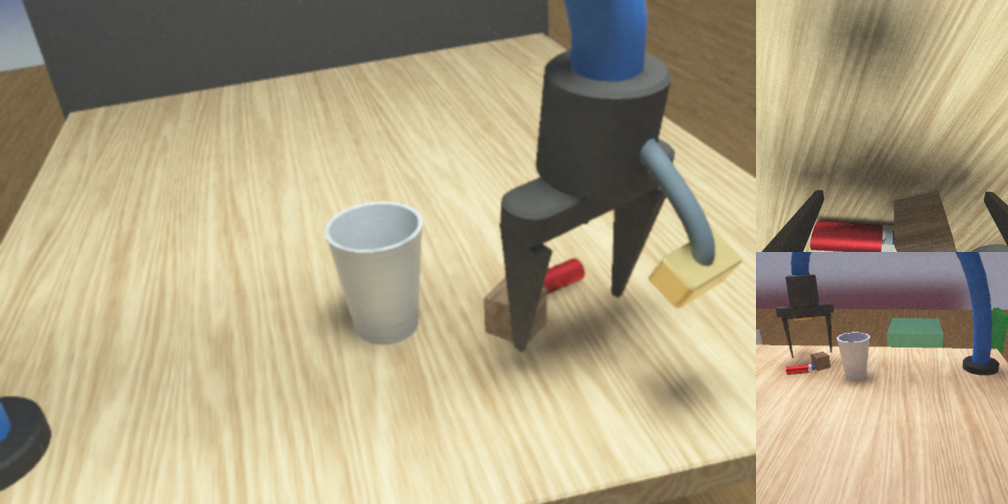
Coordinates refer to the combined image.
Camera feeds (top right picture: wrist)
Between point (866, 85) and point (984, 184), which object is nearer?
point (866, 85)

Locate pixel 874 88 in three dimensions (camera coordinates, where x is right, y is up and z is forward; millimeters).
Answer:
(-4, 22, 101)

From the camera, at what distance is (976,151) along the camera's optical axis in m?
0.118

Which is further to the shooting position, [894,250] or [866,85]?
[894,250]

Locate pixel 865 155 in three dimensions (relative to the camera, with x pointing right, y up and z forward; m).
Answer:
(-0.011, -0.021, 0.123)

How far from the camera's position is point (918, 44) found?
0.090 meters

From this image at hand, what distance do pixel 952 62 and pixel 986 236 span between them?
16.5 cm

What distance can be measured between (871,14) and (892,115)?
5.5cm

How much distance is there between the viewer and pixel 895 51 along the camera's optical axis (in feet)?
0.301

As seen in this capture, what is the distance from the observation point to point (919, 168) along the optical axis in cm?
12.6

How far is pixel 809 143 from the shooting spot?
0.121m

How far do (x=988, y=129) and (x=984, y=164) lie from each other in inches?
1.13

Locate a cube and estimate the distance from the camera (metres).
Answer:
[922, 224], 0.116 metres

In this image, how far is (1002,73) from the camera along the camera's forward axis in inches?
3.69

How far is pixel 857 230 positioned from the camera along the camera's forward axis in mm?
143

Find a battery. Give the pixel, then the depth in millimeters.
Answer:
[852,237], 140 millimeters

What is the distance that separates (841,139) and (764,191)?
0.272 ft

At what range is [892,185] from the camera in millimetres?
135
